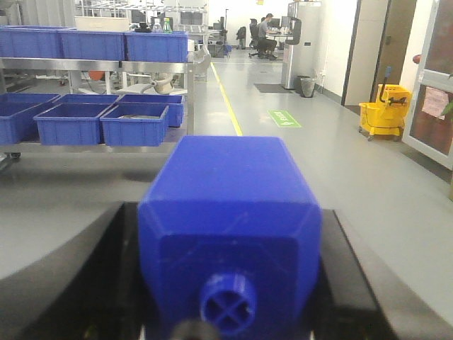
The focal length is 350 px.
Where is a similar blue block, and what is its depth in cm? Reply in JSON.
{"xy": [154, 47], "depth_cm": 189.0}
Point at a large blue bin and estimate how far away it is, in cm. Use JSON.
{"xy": [230, 210], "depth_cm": 8.2}
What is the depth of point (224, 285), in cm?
7.8
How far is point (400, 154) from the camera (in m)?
3.162
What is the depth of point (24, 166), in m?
2.555
